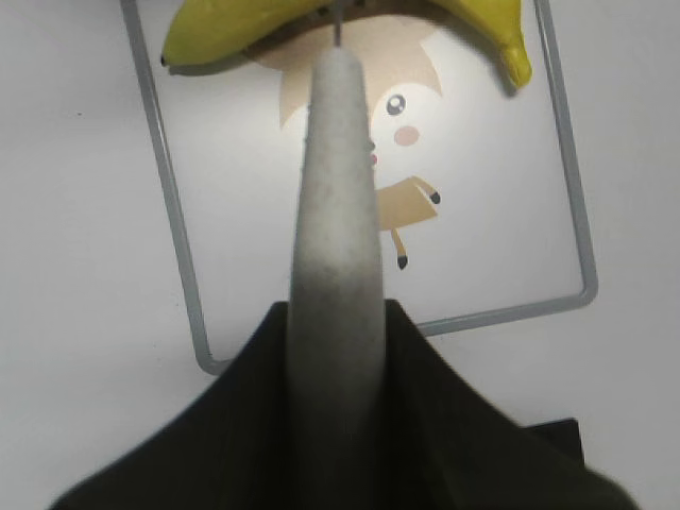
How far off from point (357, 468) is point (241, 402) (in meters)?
0.02

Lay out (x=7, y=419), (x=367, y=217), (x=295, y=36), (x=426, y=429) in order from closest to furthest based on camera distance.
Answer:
1. (x=426, y=429)
2. (x=367, y=217)
3. (x=295, y=36)
4. (x=7, y=419)

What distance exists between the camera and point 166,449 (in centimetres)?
6.7

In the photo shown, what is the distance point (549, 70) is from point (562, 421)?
0.19 m

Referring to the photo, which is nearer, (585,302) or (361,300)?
(361,300)

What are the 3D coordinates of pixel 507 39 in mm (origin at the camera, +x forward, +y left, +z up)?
(251, -79, 94)

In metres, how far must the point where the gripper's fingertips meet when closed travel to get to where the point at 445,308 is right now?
0.17

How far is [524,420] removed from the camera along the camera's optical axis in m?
0.29

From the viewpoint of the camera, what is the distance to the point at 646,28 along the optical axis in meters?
0.28

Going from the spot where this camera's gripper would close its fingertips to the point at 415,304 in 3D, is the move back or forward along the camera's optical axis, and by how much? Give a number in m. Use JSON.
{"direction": "forward", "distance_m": 0.160}

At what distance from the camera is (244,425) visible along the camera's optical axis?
0.238 feet

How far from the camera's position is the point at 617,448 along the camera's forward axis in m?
0.29

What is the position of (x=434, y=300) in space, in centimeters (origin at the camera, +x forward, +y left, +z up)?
(28.1, -5.0, -3.5)

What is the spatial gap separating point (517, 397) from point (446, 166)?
0.13 meters

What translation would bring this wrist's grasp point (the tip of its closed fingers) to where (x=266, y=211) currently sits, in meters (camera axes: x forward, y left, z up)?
(0.158, 0.040, 0.038)

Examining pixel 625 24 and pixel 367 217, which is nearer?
pixel 367 217

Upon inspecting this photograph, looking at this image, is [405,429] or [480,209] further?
[480,209]

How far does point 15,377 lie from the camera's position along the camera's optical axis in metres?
0.29

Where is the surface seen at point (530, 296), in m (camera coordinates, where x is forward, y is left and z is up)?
(0.280, -0.101, -0.033)

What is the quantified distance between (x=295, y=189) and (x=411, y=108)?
7.4 cm

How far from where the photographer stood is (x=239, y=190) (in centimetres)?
27.9

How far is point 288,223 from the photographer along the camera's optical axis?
0.28 m

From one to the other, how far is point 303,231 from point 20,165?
0.26 meters

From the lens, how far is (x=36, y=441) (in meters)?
0.29

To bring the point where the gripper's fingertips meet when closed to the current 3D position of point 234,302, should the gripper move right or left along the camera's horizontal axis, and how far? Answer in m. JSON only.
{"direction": "left", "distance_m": 0.057}

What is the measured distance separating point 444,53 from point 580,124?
8.1 centimetres

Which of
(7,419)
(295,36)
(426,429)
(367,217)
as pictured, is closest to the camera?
(426,429)
